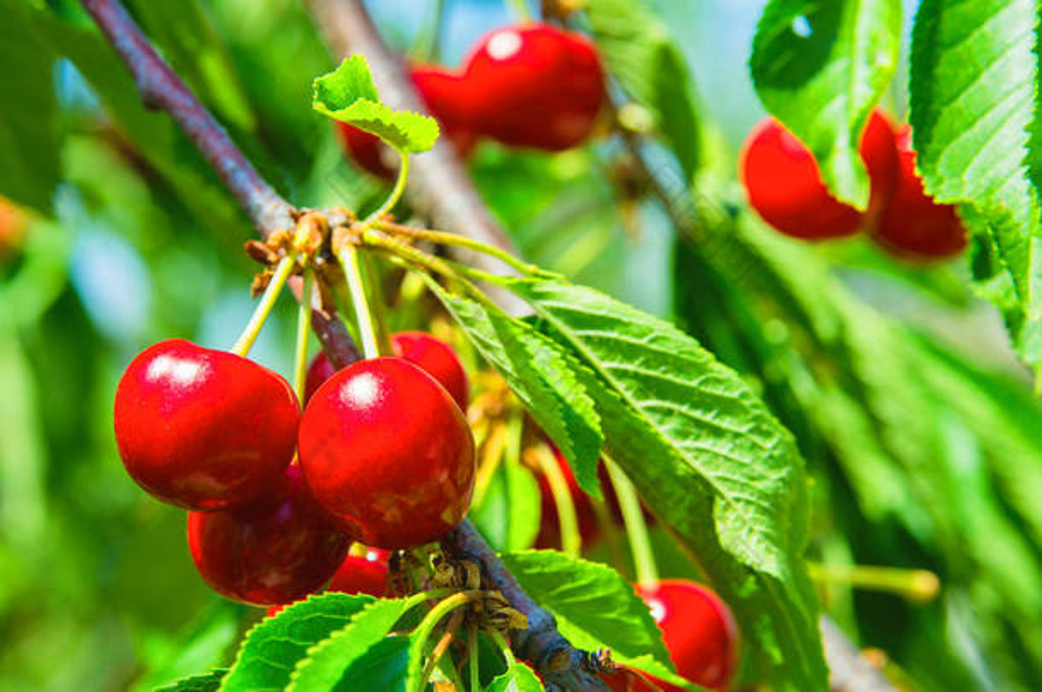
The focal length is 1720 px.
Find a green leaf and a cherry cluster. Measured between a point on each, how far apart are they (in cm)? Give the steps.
Green leaf: at (535, 380), depth: about 22.8 cm
Cherry cluster: at (299, 462), depth: about 22.1 cm
Offset across the image: about 3.2 cm
Depth offset = 22.8 - 22.1 = 0.7 cm
Distance = sqrt(offset across the image^2 + depth offset^2) = sqrt(3.2^2 + 0.7^2) = 3.3 cm
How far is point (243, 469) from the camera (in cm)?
21.7
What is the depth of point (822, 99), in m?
0.260
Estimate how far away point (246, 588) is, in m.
0.230
